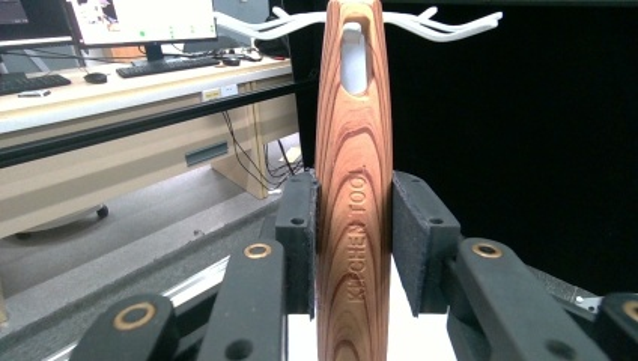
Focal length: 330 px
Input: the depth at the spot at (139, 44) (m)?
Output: 1.46 m
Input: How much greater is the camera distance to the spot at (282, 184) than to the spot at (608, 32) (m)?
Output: 1.38 m
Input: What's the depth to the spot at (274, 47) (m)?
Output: 1.73 m
